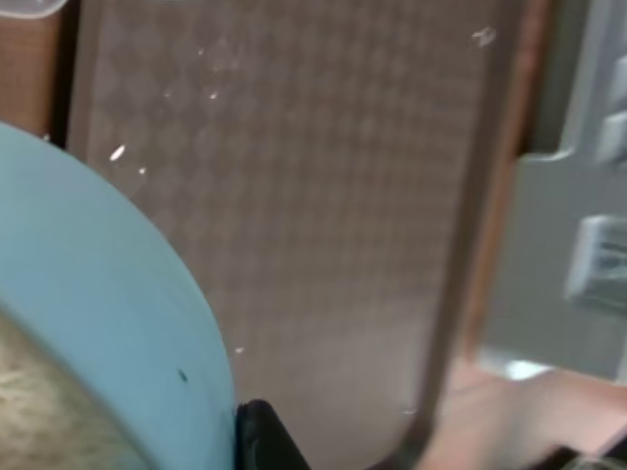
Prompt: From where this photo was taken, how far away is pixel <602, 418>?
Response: 81.1 centimetres

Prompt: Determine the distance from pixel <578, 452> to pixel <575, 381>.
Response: 13.1 centimetres

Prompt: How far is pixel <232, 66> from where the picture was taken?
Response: 24.9 centimetres

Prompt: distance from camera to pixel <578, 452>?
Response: 76.8 centimetres

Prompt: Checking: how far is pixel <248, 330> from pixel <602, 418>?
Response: 67.4 centimetres

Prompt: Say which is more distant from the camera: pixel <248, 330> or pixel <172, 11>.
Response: Pixel <248, 330>

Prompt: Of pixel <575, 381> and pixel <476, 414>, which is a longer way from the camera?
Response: Pixel <575, 381>

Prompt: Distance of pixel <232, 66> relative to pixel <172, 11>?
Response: 3.7 centimetres

